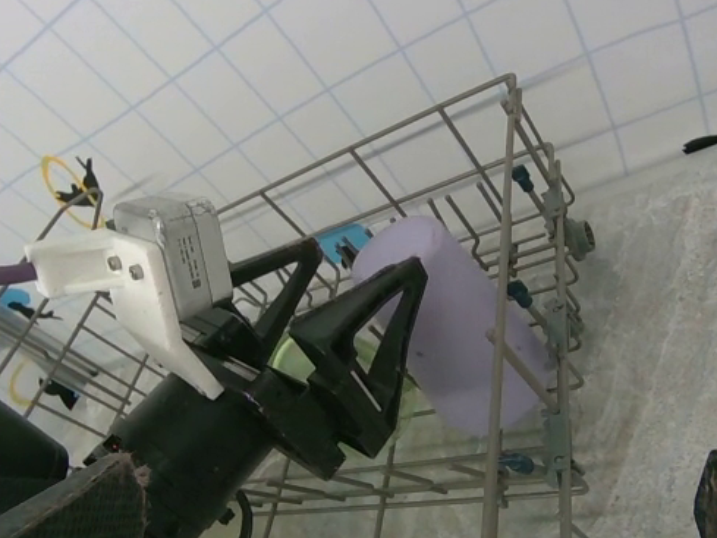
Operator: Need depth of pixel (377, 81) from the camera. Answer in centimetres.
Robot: About 51.1 cm
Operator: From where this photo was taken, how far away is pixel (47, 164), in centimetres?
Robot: About 66.7 cm
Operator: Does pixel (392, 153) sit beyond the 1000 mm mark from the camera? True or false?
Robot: False
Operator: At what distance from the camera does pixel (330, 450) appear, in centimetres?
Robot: About 25.1 cm
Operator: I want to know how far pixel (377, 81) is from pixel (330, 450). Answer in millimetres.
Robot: About 359 mm
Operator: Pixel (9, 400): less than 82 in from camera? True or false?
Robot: True
